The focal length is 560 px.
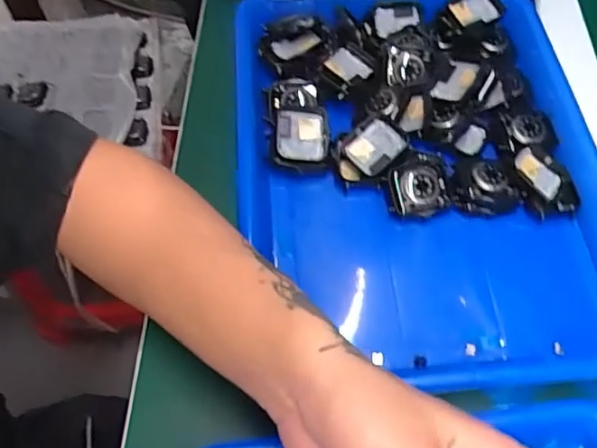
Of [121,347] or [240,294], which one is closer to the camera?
[240,294]

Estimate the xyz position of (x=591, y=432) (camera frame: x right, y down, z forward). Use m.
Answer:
(0.155, 0.110, 0.289)

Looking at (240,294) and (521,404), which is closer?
(240,294)

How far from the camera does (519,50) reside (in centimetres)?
44.6

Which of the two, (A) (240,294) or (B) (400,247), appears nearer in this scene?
(A) (240,294)

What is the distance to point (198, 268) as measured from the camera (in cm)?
28.8

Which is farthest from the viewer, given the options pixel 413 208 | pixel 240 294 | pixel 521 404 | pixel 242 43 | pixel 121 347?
pixel 121 347

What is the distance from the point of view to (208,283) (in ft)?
0.925

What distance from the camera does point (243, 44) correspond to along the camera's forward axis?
0.449 metres

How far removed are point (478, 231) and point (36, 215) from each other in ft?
0.916

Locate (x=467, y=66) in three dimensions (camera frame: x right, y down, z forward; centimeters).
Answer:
(12.7, -11.9, 41.7)

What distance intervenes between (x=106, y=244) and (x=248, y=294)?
10.4cm

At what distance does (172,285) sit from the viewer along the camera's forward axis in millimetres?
292

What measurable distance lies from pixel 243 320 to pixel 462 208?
18.9cm

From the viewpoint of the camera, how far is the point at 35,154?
12.64 inches

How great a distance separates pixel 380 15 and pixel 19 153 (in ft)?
0.968

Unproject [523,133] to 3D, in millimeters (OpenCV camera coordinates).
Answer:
(164, -66, 401)

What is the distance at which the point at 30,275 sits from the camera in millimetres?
919

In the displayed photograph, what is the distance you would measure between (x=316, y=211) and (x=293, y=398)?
7.22 inches

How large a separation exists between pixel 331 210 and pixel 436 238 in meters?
0.076

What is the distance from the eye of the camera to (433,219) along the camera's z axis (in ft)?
1.241

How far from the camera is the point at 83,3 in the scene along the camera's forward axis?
1507mm

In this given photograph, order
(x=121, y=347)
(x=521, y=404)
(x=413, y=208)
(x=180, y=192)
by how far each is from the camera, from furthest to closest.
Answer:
(x=121, y=347) > (x=413, y=208) > (x=180, y=192) > (x=521, y=404)
